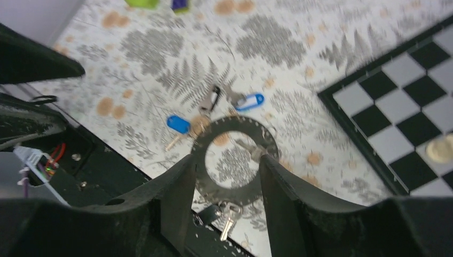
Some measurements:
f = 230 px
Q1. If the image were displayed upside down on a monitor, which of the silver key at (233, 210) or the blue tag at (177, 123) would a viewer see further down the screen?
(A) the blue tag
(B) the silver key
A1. (A) the blue tag

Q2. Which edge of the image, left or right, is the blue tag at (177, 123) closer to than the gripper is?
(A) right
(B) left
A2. (B) left

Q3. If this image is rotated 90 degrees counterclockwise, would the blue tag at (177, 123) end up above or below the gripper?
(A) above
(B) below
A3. (B) below

